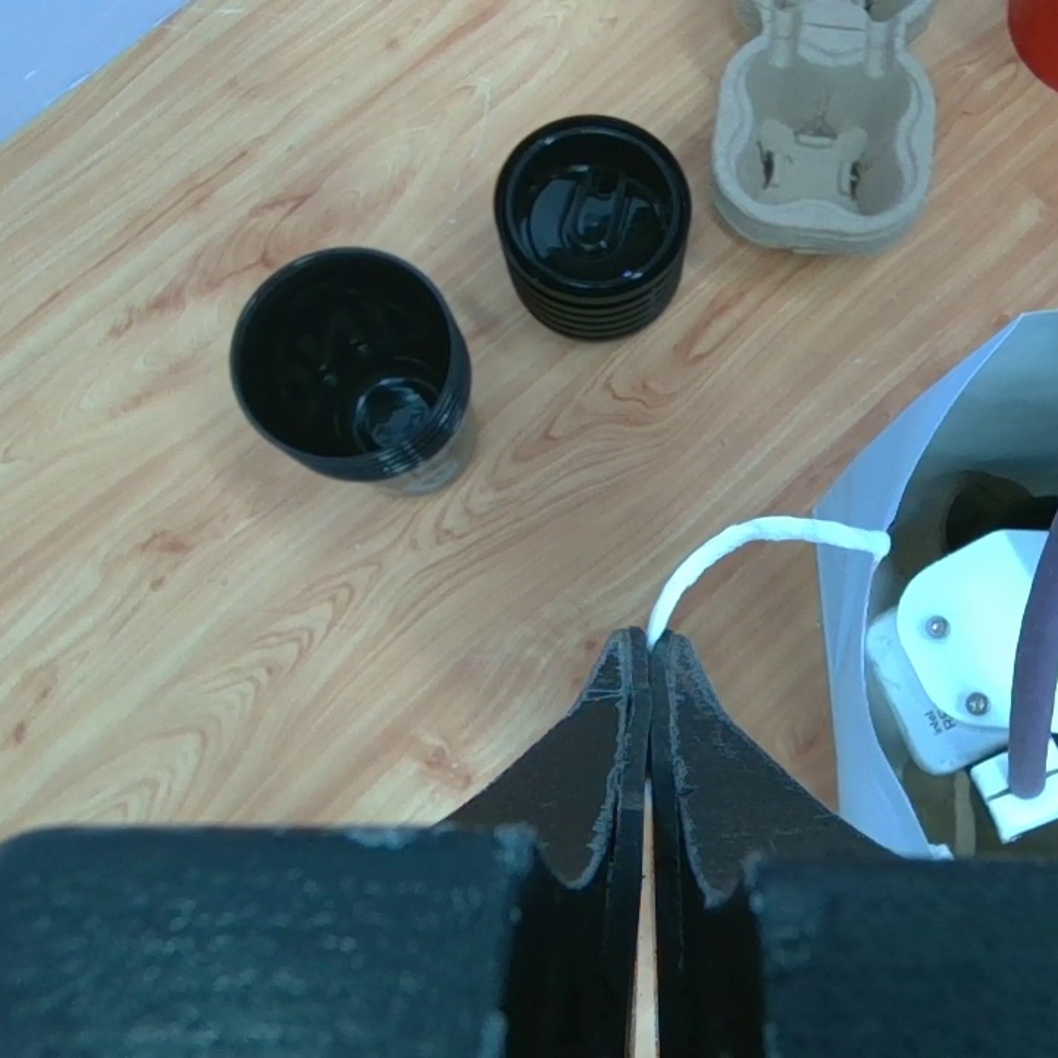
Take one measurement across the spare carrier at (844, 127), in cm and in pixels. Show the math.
True size ≈ 10.6 cm
Opposite edges: (714, 127), (935, 127)
Apparent size = 935 − 714 = 221 px
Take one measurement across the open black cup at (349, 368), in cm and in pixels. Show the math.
True size ≈ 9.4 cm
Opposite edges: (299, 259), (400, 477)
Apparent size = √((400 − 299)² + (477 − 259)²) = 240 px
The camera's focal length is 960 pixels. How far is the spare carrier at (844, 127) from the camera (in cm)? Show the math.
Distance from the camera = focal length × true size / apparent size = 960 × 10.6 / 221 = 46.0 cm
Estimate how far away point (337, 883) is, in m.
0.03
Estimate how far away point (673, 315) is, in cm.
50.7
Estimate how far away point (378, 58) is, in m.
0.53
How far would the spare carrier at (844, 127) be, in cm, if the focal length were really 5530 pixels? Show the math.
Distance from the camera = focal length × true size / apparent size = 5530 × 10.6 / 221 = 265.2 cm
